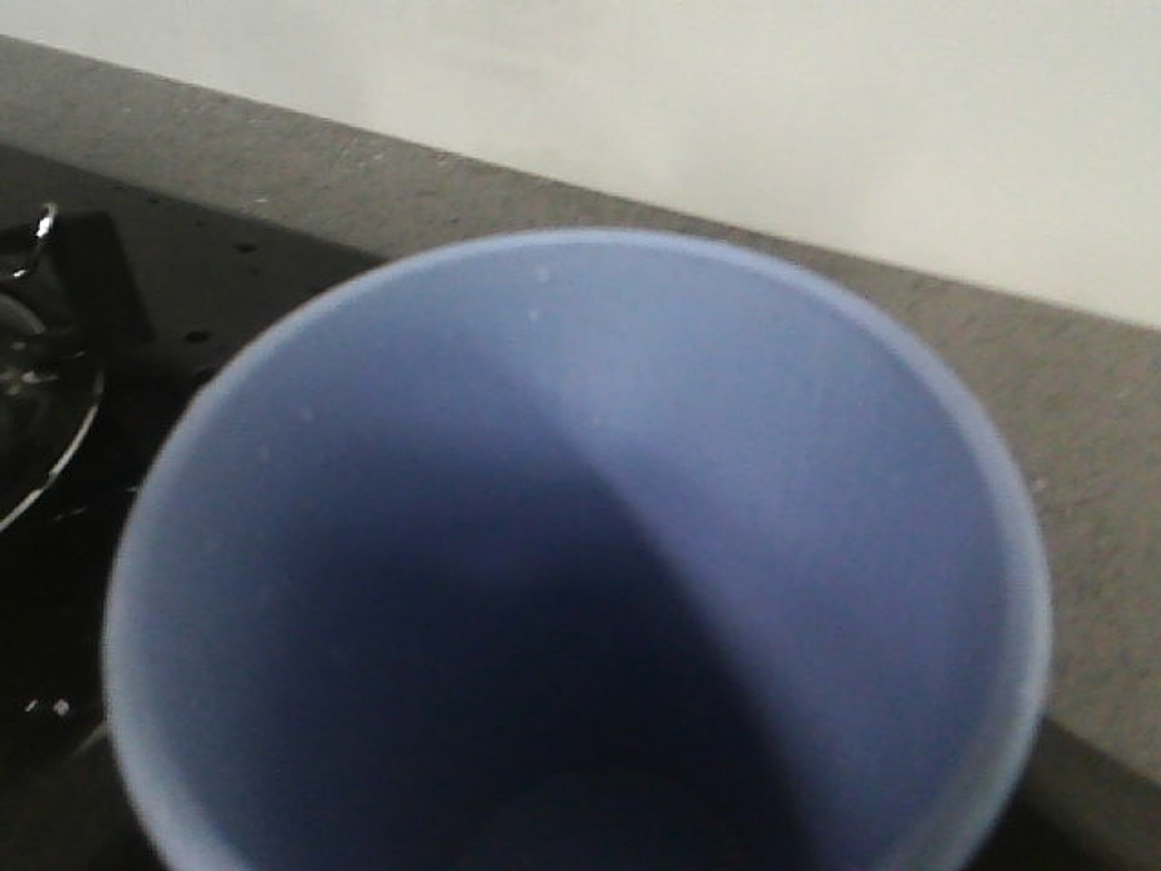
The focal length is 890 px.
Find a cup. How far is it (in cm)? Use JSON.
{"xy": [581, 547], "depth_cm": 13.8}
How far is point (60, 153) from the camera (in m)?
0.424
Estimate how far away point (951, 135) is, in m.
0.356
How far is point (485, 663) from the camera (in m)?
0.145
